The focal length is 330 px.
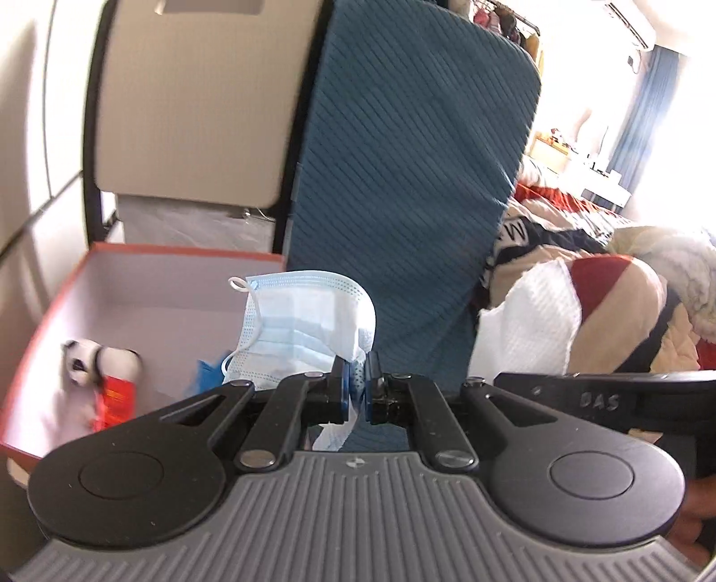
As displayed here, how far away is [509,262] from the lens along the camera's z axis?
54.7 cm

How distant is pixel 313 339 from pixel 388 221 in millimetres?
347

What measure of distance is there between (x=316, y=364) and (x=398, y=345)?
15.77 inches

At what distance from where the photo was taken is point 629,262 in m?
0.404

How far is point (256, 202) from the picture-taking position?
17.90 inches

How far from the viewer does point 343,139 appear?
0.412 m

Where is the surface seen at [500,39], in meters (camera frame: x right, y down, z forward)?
(0.214, -0.370, 0.379)

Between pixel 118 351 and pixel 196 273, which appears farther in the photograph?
pixel 196 273

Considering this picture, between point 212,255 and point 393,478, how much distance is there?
1.521ft

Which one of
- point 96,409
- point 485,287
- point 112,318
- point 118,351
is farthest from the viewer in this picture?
point 485,287

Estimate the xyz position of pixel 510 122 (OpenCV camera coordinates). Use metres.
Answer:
(0.241, -0.256, 0.455)

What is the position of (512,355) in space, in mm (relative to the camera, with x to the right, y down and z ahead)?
(107, 51, 216)

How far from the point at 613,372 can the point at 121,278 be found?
2.433 ft

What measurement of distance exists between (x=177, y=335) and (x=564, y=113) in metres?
2.885

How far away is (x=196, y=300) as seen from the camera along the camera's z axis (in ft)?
1.616

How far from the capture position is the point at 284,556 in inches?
1.41

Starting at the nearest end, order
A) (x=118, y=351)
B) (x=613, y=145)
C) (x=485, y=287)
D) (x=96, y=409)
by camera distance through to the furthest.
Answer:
1. (x=96, y=409)
2. (x=118, y=351)
3. (x=485, y=287)
4. (x=613, y=145)

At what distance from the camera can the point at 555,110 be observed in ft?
6.709

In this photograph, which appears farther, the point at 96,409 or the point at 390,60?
the point at 390,60

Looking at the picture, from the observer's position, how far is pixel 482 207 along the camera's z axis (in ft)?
1.715

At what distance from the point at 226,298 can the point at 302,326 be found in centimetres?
36.6

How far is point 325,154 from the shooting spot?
1.373 feet

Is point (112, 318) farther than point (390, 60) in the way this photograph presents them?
Yes
